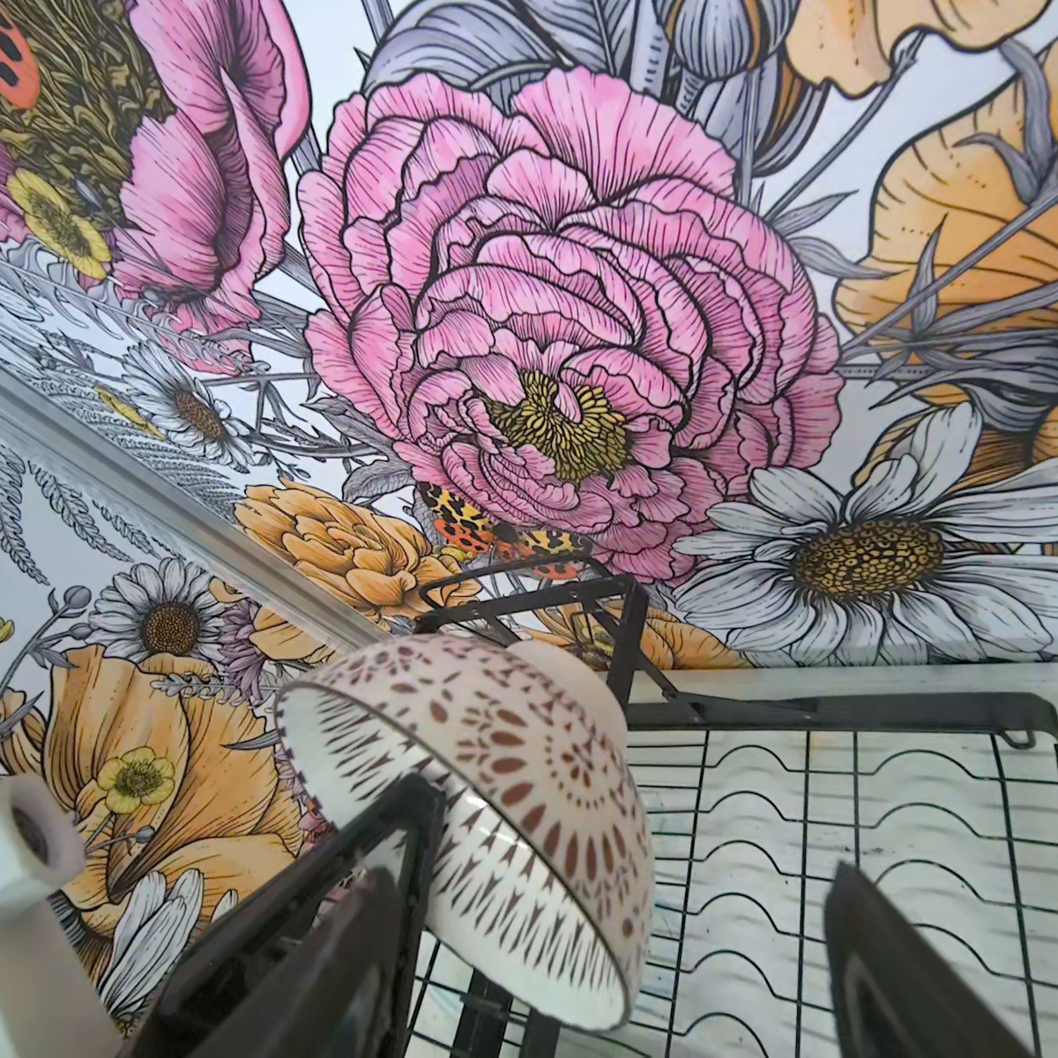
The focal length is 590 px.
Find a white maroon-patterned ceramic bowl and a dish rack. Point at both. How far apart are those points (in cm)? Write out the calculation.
White maroon-patterned ceramic bowl: at (488, 718), depth: about 12.5 cm
Dish rack: at (922, 787), depth: about 41.1 cm
Gap across the image: about 26.9 cm
Depth gap = 41.1 - 12.5 = 28.6 cm
Distance = sqrt(gap across the image^2 + depth gap^2) = sqrt(26.9^2 + 28.6^2) = 39.3 cm
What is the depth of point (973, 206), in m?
0.23
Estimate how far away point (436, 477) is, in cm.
48.6
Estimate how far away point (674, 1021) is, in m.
0.42
